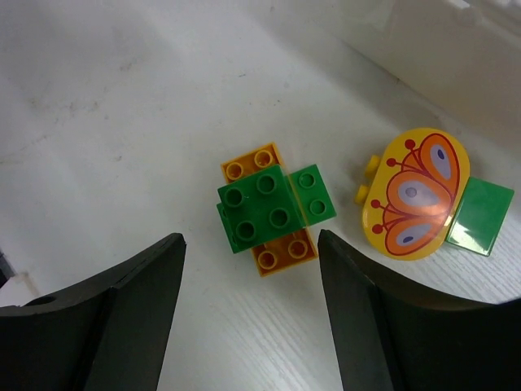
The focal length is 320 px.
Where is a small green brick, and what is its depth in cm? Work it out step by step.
Position in the image: (308, 183)
Opposite edges: (303, 169), (322, 221)
Size in pixels = √((322 − 303)² + (221 − 169)²) = 55 px
True size ≈ 3.0 cm
Depth = focal length × true size ÷ size in pixels = 320 × 3.0 ÷ 55 = 17.5 cm
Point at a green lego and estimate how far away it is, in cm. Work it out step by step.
Position in the image: (485, 201)
Opposite edges: (467, 248), (492, 183)
Size in pixels = √((492 − 467)² + (248 − 183)²) = 70 px
True size ≈ 3.1 cm
Depth = focal length × true size ÷ size in pixels = 320 × 3.1 ÷ 70 = 14.2 cm
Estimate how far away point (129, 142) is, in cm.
21.5
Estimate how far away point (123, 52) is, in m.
0.220
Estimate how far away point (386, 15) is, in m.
0.133
